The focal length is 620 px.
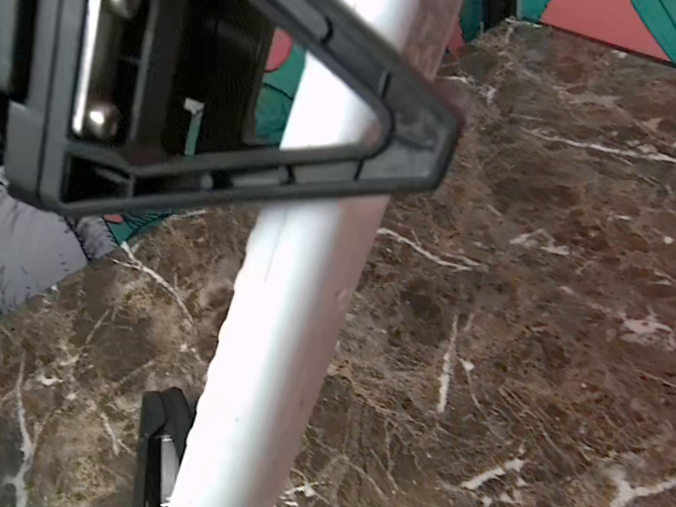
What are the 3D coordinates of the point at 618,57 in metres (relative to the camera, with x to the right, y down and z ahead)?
(0.266, -0.171, 0.693)

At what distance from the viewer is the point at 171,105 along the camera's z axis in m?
0.138

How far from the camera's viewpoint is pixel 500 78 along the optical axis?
720 mm

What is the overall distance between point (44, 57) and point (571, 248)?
1.513 feet

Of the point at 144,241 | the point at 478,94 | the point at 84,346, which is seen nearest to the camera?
the point at 84,346

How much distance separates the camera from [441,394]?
43.6 centimetres

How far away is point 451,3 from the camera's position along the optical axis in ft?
0.458

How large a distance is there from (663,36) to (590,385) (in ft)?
1.375

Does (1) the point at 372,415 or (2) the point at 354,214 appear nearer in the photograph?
(2) the point at 354,214

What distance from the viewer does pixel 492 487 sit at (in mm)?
379

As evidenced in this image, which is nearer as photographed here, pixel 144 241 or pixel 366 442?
pixel 366 442

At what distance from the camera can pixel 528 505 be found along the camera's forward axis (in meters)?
0.368

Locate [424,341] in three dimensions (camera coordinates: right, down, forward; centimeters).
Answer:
(6.1, 6.5, 47.5)

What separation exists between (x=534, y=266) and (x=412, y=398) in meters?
0.145

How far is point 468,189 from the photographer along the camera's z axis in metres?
0.596

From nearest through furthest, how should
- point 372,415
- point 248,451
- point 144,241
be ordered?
point 248,451 → point 372,415 → point 144,241

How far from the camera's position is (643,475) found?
1.220 ft

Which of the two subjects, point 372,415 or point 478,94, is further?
point 478,94

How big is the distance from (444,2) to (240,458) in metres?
0.108

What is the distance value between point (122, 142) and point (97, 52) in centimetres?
1.7

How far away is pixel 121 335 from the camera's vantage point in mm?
546

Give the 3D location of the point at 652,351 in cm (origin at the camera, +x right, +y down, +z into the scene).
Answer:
(19.9, 6.3, 43.3)

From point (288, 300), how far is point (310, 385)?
2.6 cm
